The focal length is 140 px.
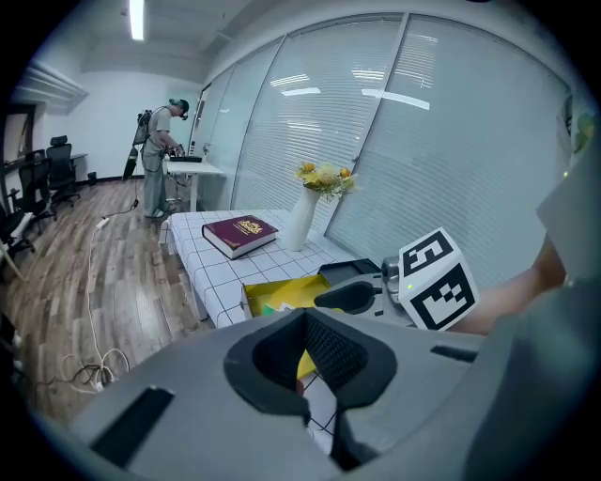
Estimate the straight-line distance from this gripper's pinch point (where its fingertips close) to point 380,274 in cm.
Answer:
13.9

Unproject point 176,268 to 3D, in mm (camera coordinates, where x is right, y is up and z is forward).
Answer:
(-1151, -259, 1036)

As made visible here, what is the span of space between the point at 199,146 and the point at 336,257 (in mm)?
3090

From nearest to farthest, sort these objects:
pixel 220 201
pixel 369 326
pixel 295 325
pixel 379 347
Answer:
pixel 379 347 < pixel 369 326 < pixel 295 325 < pixel 220 201

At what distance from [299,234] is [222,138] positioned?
1.819 metres

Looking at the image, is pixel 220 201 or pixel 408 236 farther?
pixel 220 201

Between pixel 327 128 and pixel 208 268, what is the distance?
86.7cm

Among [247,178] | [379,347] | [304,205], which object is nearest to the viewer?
[379,347]

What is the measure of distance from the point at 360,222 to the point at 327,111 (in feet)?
2.185

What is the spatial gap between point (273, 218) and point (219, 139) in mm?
1666

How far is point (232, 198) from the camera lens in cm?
139.1

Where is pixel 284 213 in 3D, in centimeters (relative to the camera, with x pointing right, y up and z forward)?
(-11.1, 16.2, 86.2)

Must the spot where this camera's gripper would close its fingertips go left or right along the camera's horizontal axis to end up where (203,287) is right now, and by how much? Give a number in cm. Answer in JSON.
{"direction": "left", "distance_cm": 23.2}

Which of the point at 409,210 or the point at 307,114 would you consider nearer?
the point at 409,210

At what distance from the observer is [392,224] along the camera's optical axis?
58.0 cm

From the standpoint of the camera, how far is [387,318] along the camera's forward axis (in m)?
0.123

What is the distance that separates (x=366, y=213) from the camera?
645 mm

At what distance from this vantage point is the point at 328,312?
0.333 ft

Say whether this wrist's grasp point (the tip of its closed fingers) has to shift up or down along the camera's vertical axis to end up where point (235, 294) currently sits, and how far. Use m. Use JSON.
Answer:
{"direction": "down", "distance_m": 0.071}

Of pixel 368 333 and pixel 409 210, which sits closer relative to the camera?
pixel 368 333

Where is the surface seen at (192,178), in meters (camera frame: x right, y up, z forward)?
(-1.193, 0.679, 1.258)

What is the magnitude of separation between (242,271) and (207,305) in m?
0.126

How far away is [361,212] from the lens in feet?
2.171

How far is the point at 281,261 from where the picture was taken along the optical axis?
0.459 m

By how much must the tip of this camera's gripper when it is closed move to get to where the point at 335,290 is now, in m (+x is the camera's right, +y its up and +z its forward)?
(0.044, -0.025, 0.097)

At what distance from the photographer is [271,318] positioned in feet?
0.290

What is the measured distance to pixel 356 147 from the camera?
0.595m
